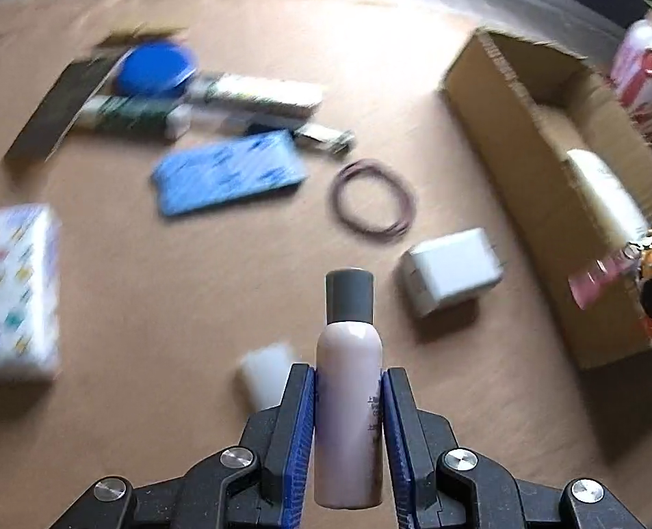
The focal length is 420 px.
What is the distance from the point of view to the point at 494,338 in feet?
0.764

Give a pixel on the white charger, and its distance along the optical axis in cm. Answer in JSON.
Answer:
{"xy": [452, 273], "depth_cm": 21.5}

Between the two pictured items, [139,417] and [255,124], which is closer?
[139,417]

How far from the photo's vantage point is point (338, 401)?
111 millimetres

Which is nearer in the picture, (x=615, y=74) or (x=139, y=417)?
(x=139, y=417)

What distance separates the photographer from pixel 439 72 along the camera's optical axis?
338 mm

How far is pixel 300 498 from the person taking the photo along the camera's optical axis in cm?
8.0

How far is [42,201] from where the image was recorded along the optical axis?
0.191 metres

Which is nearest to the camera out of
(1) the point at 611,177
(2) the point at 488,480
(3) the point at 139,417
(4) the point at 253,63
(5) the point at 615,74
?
(2) the point at 488,480

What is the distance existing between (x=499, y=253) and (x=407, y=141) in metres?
0.100

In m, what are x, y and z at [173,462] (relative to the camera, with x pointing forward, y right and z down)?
(0.160, -0.067, 0.086)

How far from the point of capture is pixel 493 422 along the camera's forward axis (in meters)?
0.209

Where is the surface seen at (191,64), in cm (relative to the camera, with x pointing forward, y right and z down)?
(24.5, -9.0, -13.1)

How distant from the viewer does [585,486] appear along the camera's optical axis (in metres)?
0.064

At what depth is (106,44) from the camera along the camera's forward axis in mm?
251

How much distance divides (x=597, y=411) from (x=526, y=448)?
0.073 m

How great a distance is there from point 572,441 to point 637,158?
270 millimetres

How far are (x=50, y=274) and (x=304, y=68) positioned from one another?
8.77 inches
